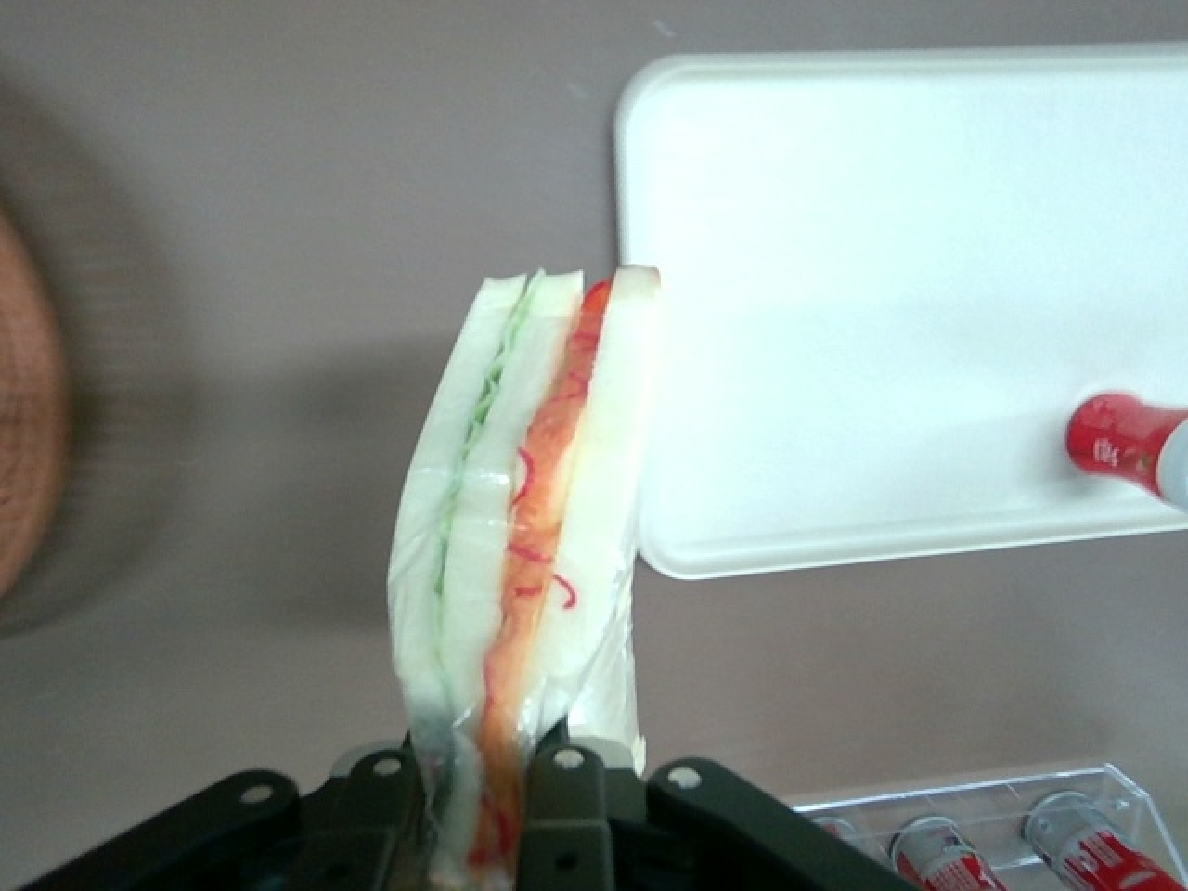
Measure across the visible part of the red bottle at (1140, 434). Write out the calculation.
Actual size ~ 4.1 cm
Edge pixels: (1122, 479), (1153, 405)
Size in the image = sqrt((1153 - 1122)**2 + (479 - 405)**2) = 80 px
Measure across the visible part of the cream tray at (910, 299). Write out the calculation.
Actual size ~ 27.3 cm
Edge pixels: (900, 54), (913, 555)
Size in the image = sqrt((913 - 900)**2 + (555 - 54)**2) = 501 px
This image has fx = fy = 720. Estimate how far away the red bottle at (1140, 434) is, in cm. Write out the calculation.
Depth = focal length * actual size / size in the image = 720 * 4.1 / 80 = 36.9 cm
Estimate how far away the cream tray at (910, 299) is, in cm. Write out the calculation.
Depth = focal length * actual size / size in the image = 720 * 27.3 / 501 = 39.2 cm
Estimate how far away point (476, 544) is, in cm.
13.2
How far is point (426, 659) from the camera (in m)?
0.124
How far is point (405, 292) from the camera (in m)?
0.360
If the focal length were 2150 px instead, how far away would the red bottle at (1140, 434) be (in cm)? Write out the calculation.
Depth = focal length * actual size / size in the image = 2150 * 4.1 / 80 = 110.2 cm
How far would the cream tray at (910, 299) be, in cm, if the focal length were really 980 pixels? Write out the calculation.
Depth = focal length * actual size / size in the image = 980 * 27.3 / 501 = 53.4 cm
